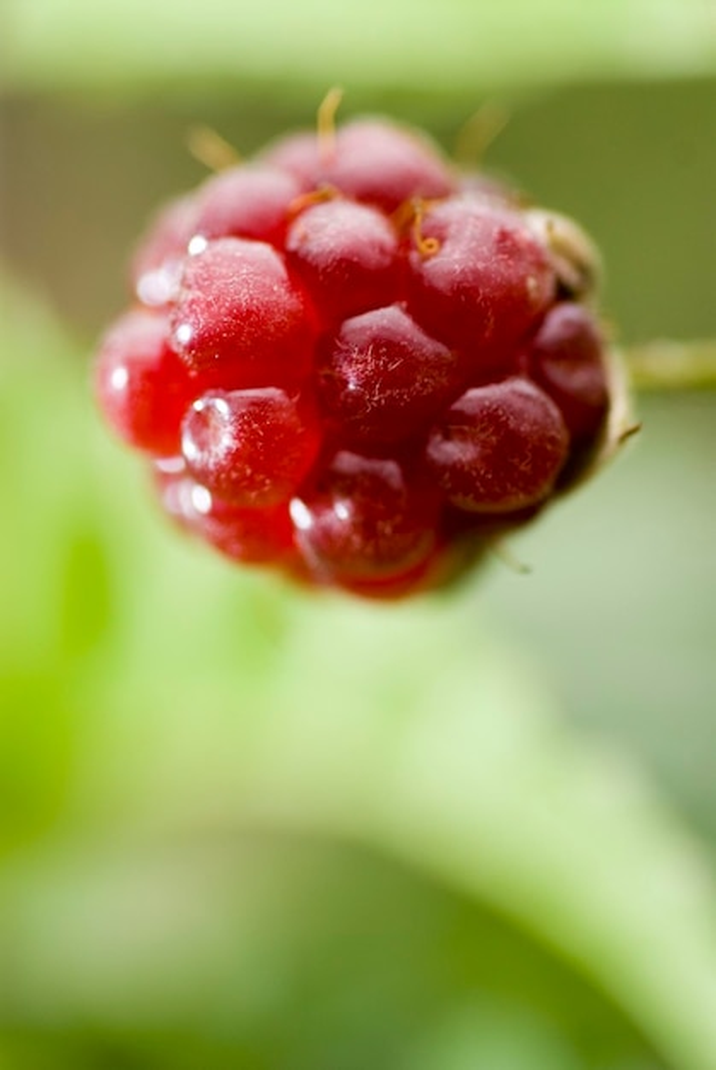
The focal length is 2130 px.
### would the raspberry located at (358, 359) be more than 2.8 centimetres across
no

